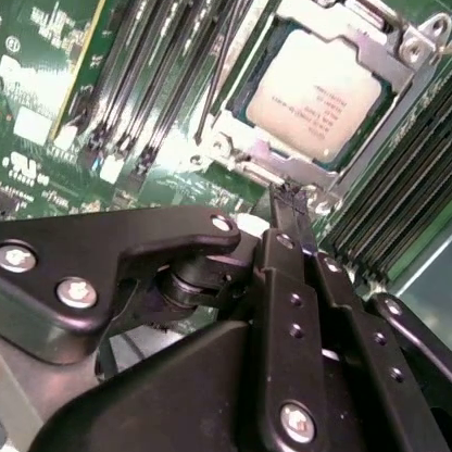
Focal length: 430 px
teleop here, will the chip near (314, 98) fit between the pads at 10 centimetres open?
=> Yes
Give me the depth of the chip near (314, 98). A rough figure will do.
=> Roughly 0.17 metres from the viewpoint.
